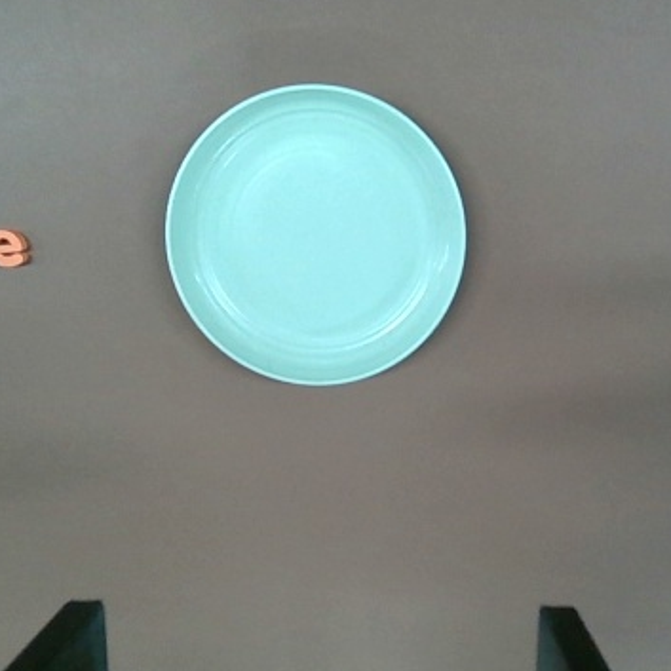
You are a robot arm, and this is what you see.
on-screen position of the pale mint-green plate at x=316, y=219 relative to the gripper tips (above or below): above
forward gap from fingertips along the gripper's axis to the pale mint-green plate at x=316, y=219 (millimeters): 355
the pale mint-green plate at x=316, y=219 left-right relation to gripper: left
